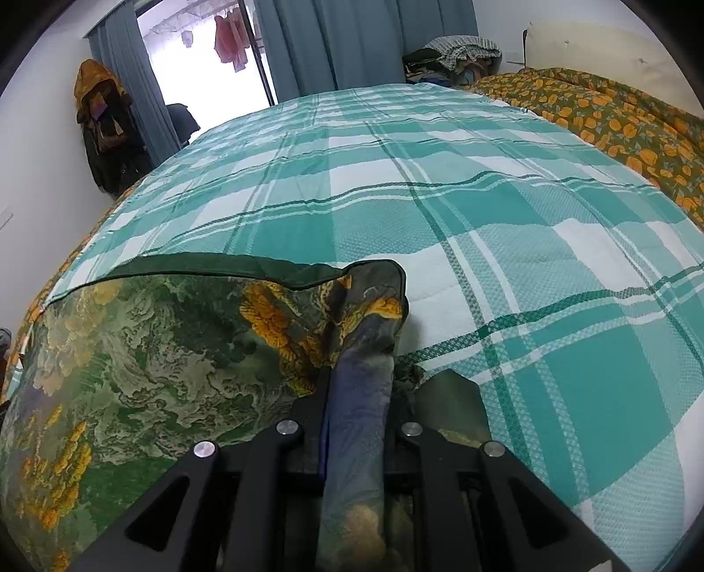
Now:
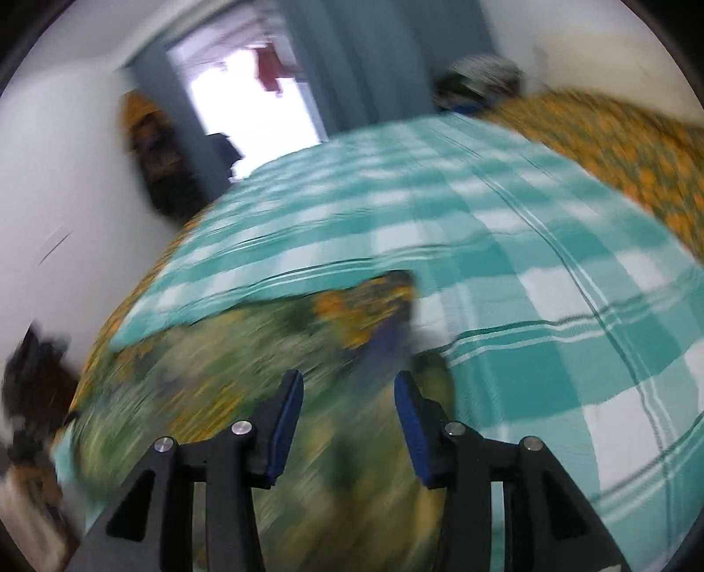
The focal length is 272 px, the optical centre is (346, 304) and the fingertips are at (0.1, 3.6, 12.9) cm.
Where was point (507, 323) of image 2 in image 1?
[561, 297]
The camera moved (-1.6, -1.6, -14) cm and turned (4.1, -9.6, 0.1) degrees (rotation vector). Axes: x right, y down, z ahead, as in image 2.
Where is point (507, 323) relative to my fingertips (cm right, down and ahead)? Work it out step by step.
In image 1: (561, 297)
Lens distortion: too large to triangulate
Depth ≈ 24.1 cm
Right of the camera ≈ 16.5 cm
Down from the camera ≈ 1.9 cm
Offset = (right, down, depth) - fingertips = (16.5, 1.9, 24.1) - (0.1, 3.6, 12.9) = (16.4, -1.7, 11.2) cm
Would closing now pinch that exact spot? no
